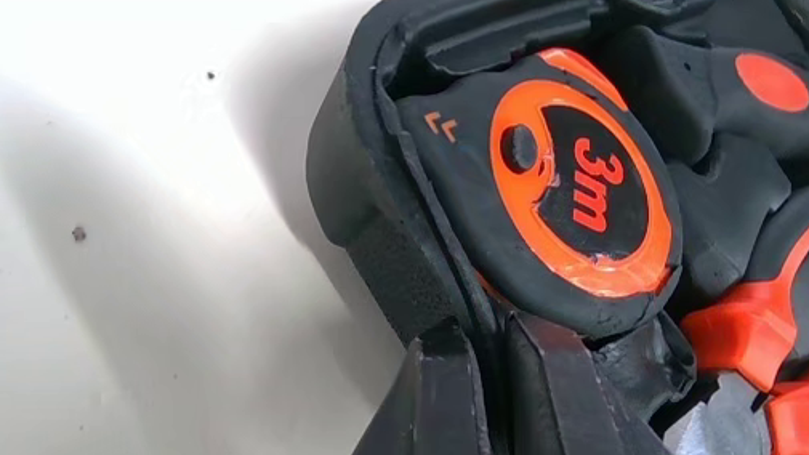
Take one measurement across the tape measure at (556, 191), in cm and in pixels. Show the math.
Physical size ≈ 5.3 cm
Edge pixels: (497, 73), (626, 331)
Size in the image = sqrt((626 - 497)^2 + (331 - 73)^2) = 288 px
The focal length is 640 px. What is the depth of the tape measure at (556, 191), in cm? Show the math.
Distance from the camera = focal length * physical size / size in the image = 640 * 5.3 / 288 = 11.8 cm
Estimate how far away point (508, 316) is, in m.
0.10
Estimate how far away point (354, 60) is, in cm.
10.5
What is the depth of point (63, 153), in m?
0.11
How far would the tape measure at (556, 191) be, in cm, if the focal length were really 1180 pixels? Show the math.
Distance from the camera = focal length * physical size / size in the image = 1180 * 5.3 / 288 = 21.7 cm
